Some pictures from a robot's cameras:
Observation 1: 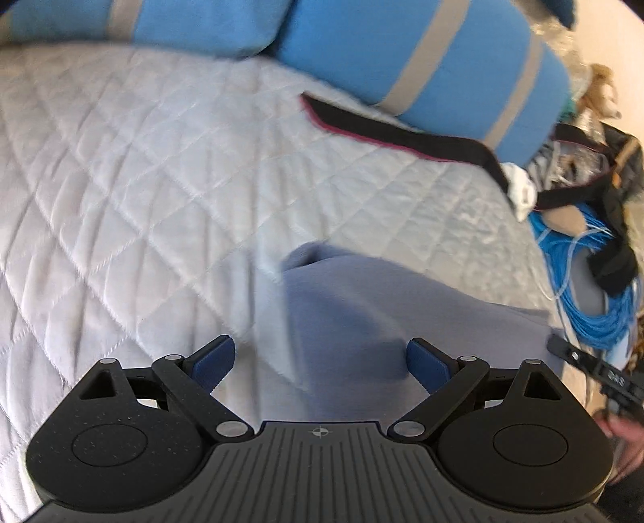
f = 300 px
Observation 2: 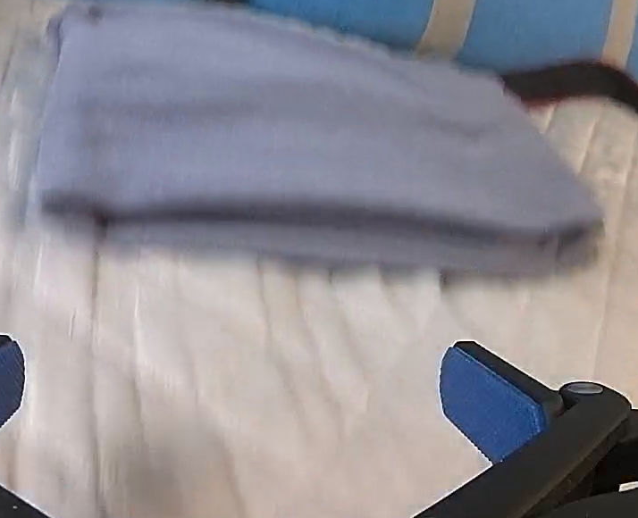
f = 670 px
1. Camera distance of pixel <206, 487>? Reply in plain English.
The camera is 18 cm from pixel <206, 487>.
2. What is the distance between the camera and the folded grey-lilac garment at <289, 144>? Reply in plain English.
31 cm.
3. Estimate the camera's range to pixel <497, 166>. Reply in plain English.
Looks like 36 cm.
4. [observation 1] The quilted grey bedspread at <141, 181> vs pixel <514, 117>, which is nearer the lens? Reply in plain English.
The quilted grey bedspread at <141, 181> is closer to the camera.
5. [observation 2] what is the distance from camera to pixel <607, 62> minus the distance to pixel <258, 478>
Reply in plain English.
By about 43 cm.
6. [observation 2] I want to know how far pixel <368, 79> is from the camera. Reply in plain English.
I'd say 38 cm.
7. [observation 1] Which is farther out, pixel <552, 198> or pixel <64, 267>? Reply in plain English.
Pixel <552, 198> is the more distant one.
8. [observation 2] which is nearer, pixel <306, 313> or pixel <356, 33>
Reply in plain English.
Pixel <306, 313>, I think.
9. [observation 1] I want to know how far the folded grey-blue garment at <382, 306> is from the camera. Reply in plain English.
The depth is 15 cm.
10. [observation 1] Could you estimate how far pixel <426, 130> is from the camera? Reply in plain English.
The camera is 43 cm from pixel <426, 130>.
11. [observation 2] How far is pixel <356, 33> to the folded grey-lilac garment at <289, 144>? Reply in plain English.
About 31 cm apart.
